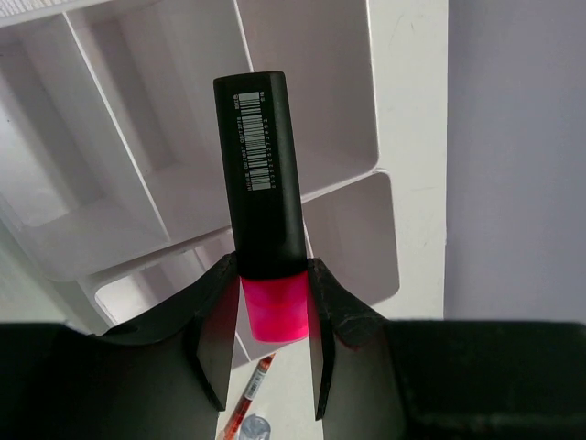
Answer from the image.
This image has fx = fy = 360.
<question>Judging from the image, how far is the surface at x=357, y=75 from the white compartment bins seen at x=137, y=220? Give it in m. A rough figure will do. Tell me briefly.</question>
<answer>Straight-line distance, the surface at x=357, y=75 to the white compartment bins seen at x=137, y=220: 0.13 metres.</answer>
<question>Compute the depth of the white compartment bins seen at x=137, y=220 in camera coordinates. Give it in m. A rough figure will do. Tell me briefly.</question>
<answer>The white compartment bins seen at x=137, y=220 is at a depth of 0.18 metres.</answer>
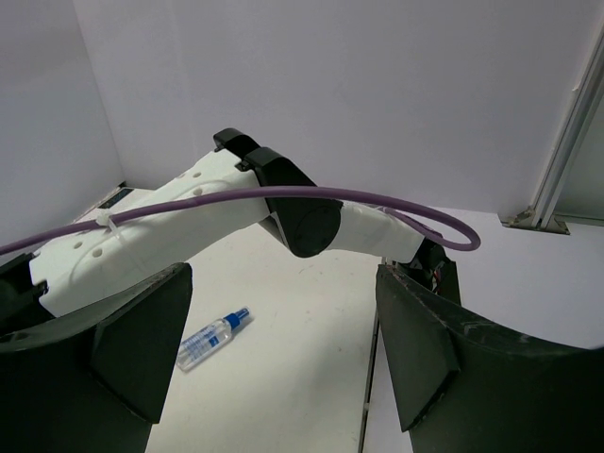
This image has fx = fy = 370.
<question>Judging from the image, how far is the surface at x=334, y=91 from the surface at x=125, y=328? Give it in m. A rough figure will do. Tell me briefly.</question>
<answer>Straight-line distance, the surface at x=334, y=91 to the surface at x=125, y=328: 0.76 metres.</answer>
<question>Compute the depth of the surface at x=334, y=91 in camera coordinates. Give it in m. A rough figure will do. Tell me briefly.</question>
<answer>The surface at x=334, y=91 is at a depth of 0.77 metres.</answer>
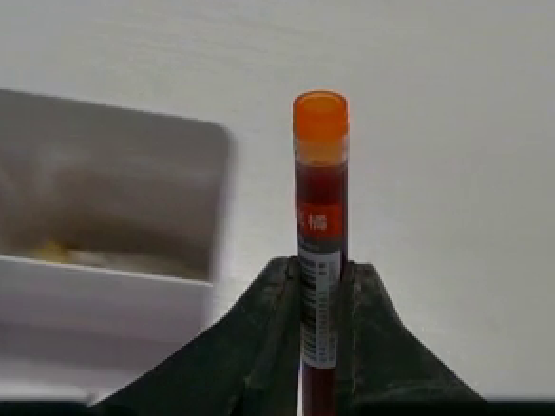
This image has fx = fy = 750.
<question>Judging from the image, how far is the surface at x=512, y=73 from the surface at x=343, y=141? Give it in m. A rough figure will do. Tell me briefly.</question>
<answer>Straight-line distance, the surface at x=512, y=73 to the surface at x=343, y=141: 0.32 metres.</answer>
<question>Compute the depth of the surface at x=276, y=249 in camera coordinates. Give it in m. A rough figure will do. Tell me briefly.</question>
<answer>The surface at x=276, y=249 is at a depth of 0.37 metres.</answer>
